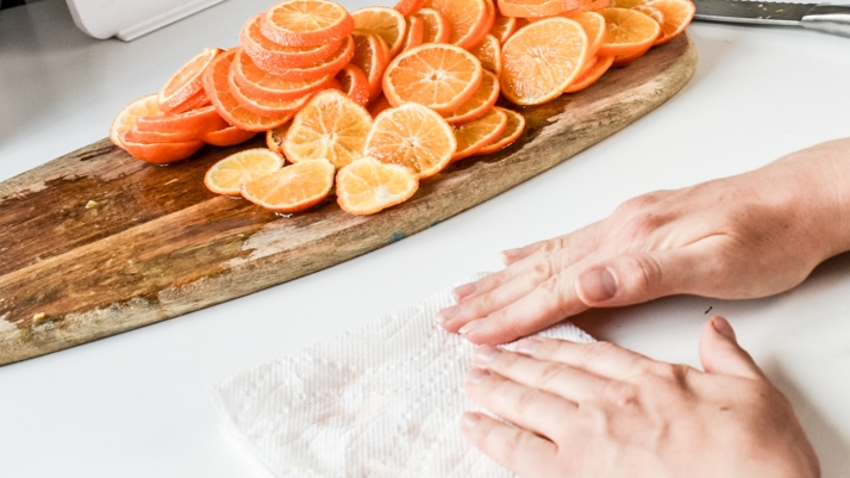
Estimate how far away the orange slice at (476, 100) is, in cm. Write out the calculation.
Edge pixels: (493, 73), (451, 125)
Real span ≈ 3.7 cm
Span in pixels = √((493 - 451)² + (125 - 73)²) = 67 px
Focal length ≈ 2010 px
Depth = focal length × real span / span in pixels = 2010 × 3.7 / 67 = 111.0 cm
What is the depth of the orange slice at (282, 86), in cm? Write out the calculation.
Edge pixels: (232, 62), (325, 85)
Real span ≈ 5.4 cm
Span in pixels = √((325 - 232)² + (85 - 62)²) = 96 px
Depth = focal length × real span / span in pixels = 2010 × 5.4 / 96 = 113.1 cm
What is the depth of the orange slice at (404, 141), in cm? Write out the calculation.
Edge pixels: (373, 121), (453, 155)
Real span ≈ 4.8 cm
Span in pixels = √((453 - 373)² + (155 - 121)²) = 87 px
Depth = focal length × real span / span in pixels = 2010 × 4.8 / 87 = 110.9 cm
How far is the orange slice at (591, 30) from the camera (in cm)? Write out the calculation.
Edge pixels: (574, 12), (594, 60)
Real span ≈ 2.9 cm
Span in pixels = √((594 - 574)² + (60 - 12)²) = 52 px
Depth = focal length × real span / span in pixels = 2010 × 2.9 / 52 = 112.1 cm
